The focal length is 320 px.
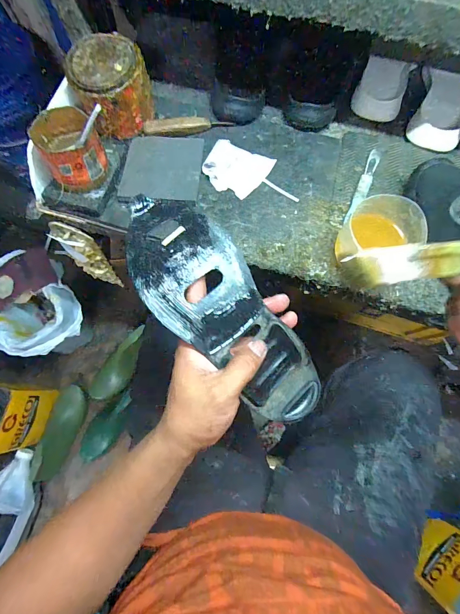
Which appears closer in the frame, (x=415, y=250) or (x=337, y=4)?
(x=415, y=250)

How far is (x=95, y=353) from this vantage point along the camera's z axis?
0.995m

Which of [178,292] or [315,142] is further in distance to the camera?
[315,142]

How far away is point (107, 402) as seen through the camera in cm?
101.5

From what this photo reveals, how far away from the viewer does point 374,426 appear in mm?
477

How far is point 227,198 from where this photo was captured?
0.487m

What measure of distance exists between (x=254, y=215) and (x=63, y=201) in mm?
284

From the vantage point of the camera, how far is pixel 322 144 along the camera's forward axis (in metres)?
0.508

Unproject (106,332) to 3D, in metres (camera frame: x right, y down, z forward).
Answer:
(-0.393, 0.082, 1.010)

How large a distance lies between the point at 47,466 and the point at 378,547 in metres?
0.881

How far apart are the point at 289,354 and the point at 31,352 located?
76.2 cm

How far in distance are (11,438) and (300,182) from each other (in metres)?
0.897

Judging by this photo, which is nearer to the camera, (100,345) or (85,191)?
(85,191)

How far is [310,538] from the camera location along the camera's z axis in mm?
353

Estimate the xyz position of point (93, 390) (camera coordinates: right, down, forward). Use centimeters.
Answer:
(-42.9, 26.2, 99.3)

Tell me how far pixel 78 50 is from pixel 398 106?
49.1 centimetres

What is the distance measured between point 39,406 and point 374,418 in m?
0.863

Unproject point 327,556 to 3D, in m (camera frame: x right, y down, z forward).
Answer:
(0.102, 0.261, 0.331)

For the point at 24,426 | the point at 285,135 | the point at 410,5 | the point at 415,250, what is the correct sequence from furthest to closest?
the point at 24,426 > the point at 285,135 > the point at 410,5 > the point at 415,250

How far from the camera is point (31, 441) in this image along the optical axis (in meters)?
0.880

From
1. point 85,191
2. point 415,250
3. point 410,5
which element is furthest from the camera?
point 85,191

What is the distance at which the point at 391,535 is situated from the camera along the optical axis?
40.7 cm

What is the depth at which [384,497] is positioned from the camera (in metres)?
0.429
